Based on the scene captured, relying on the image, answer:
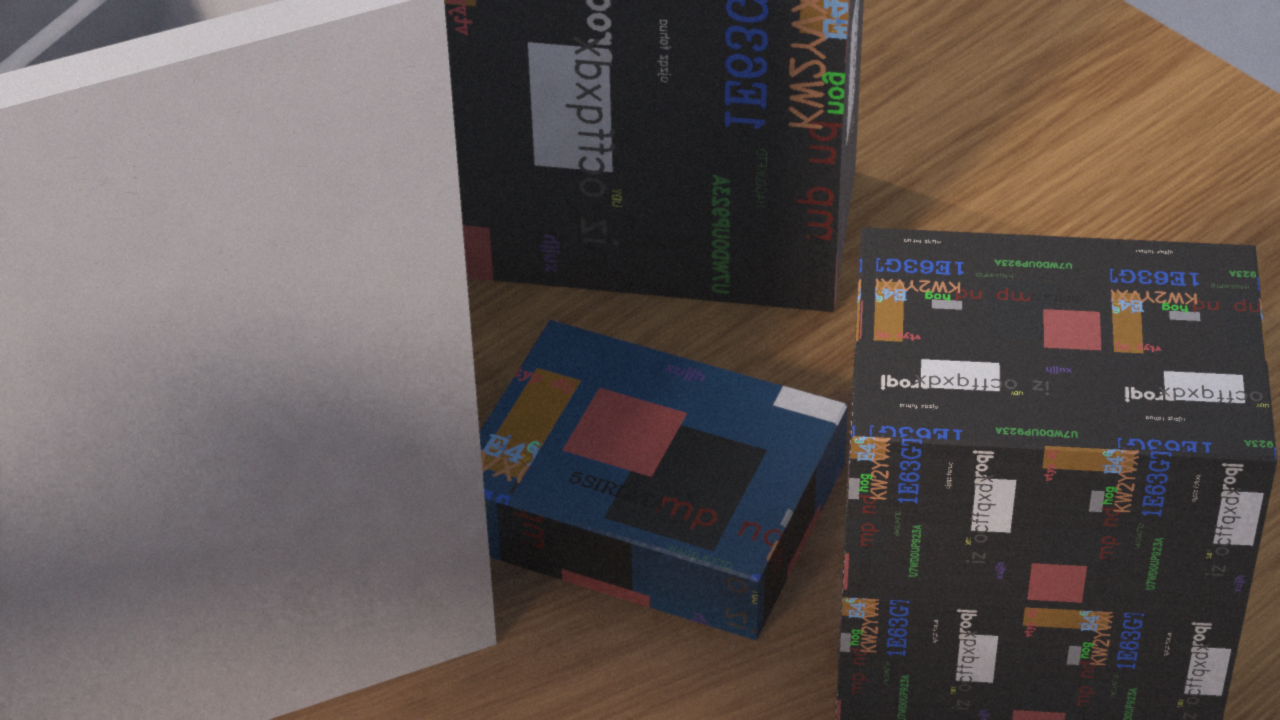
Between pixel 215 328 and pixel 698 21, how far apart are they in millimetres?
195

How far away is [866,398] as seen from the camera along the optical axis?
24.29 inches

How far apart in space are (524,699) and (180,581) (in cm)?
10.4

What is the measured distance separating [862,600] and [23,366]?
0.20 metres

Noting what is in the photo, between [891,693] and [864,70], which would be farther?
[864,70]

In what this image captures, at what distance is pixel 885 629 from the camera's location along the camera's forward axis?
654 mm

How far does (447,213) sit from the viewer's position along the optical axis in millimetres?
648

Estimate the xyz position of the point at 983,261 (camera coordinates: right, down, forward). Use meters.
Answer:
(0.079, -0.023, 0.647)

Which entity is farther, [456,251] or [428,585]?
[428,585]

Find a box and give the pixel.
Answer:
(657, 476)

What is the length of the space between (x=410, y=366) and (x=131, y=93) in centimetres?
11.6

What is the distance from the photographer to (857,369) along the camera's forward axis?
2.046 feet

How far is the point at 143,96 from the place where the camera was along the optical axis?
1.941 ft

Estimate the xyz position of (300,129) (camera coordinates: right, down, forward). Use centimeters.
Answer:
(-7.4, -5.0, 61.4)

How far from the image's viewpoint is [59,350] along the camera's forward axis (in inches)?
24.78

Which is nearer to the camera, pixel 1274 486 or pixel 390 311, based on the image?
pixel 390 311

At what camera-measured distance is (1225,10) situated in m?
1.93

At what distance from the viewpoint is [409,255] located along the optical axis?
65.2 cm
